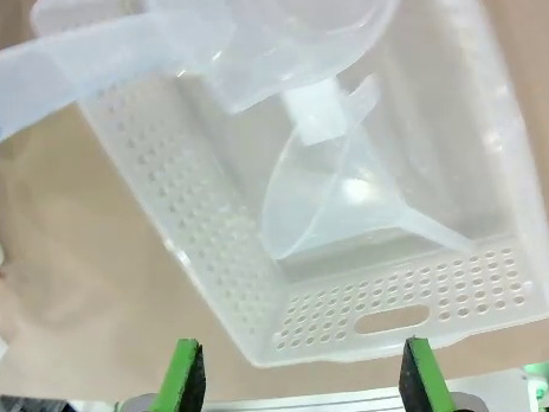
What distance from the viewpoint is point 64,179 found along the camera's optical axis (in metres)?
0.369

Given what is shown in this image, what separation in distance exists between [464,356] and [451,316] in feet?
0.411

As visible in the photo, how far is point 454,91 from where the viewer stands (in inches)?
9.48

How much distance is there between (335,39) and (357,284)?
0.178 meters

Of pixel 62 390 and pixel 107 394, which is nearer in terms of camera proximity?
pixel 107 394

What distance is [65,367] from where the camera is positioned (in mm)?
561

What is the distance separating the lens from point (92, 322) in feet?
1.544

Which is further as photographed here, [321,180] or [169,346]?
[169,346]

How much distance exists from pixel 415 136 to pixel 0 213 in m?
0.438

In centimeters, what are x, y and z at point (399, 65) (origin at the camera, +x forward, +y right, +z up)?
(24.4, 7.5, 8.6)

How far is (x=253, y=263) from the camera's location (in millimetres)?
324

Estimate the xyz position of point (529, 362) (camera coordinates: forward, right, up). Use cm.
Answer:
(31.9, 22.8, -13.7)

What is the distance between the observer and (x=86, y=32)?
17.4 centimetres

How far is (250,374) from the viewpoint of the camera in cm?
43.1

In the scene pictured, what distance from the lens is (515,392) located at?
46.9 cm

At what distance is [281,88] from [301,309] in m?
0.166

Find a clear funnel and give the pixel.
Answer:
(348, 204)
